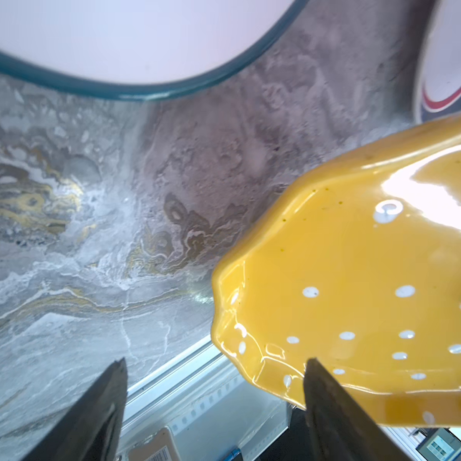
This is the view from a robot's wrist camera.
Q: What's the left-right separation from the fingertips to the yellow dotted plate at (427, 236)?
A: 84mm to the right
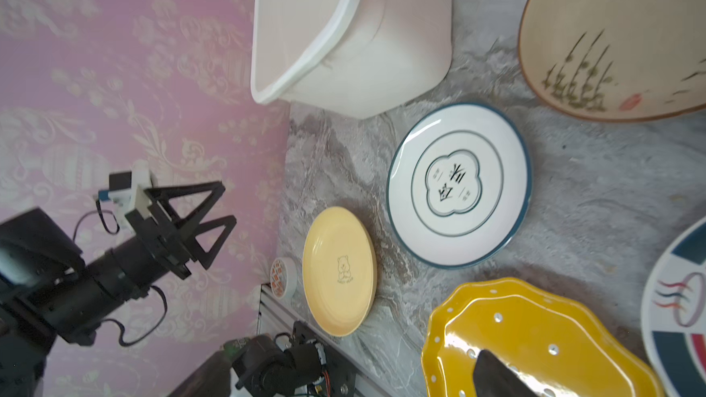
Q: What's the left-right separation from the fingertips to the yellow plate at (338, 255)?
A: 21mm to the left
